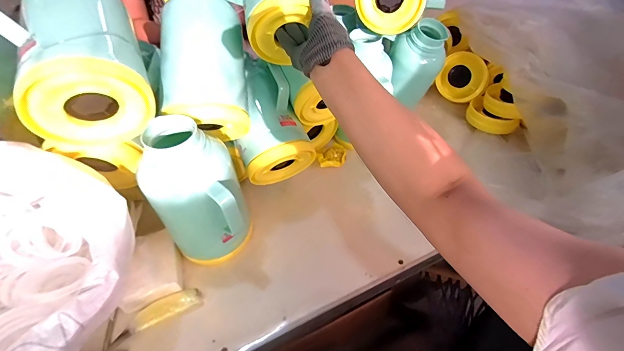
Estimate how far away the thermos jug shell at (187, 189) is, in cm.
52.6
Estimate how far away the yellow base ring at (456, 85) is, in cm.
91.3
